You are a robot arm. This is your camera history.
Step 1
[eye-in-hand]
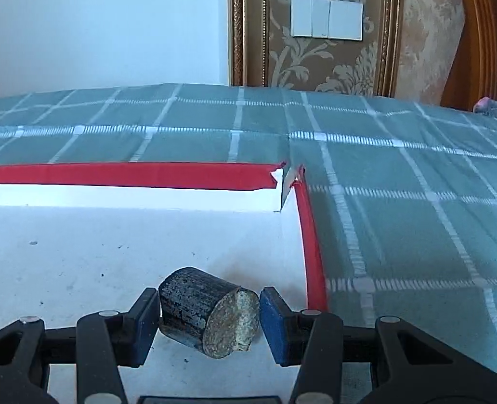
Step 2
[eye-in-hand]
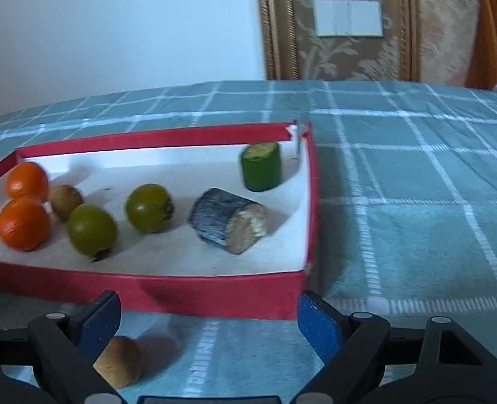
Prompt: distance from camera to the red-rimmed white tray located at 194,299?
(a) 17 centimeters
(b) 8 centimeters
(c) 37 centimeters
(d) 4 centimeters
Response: (a) 17 centimeters

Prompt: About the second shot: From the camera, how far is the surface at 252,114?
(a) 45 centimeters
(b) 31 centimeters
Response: (a) 45 centimeters

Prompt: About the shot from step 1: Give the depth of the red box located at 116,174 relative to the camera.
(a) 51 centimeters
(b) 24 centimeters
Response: (b) 24 centimeters

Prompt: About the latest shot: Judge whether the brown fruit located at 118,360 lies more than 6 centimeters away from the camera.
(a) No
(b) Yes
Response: (b) Yes

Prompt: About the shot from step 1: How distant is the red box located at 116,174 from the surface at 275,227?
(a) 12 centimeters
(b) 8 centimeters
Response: (a) 12 centimeters

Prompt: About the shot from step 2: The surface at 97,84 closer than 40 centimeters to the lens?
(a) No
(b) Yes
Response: (a) No

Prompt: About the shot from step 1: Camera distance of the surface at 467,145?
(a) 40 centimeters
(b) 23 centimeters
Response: (a) 40 centimeters

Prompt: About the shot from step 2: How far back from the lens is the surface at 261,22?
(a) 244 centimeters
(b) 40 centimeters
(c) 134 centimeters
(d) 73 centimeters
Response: (d) 73 centimeters

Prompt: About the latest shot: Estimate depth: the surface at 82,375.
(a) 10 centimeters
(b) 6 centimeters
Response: (b) 6 centimeters

